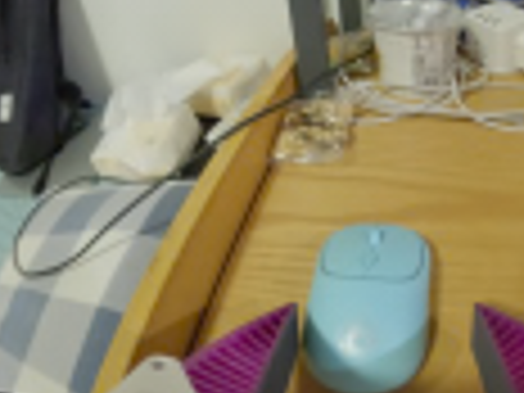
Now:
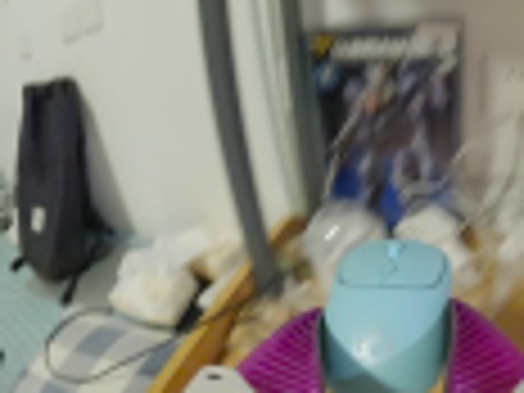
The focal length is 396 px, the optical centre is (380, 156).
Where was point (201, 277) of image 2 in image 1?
[204, 117]
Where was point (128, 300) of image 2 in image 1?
[117, 157]
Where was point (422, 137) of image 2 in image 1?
out of view
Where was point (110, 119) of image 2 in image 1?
out of view
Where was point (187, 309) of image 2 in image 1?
[191, 155]
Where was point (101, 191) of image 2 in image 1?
[76, 57]
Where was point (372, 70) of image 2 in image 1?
out of view
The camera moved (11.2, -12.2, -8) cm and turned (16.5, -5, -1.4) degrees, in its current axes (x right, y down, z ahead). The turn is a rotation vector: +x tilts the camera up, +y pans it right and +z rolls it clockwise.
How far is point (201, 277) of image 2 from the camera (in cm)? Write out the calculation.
In image 1: (204, 117)
Lens distortion: too large to triangulate
Depth by eye ≈ 63.6 cm
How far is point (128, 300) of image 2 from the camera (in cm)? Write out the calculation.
In image 1: (117, 157)
Lens distortion: too large to triangulate
Depth by eye ≈ 53.0 cm
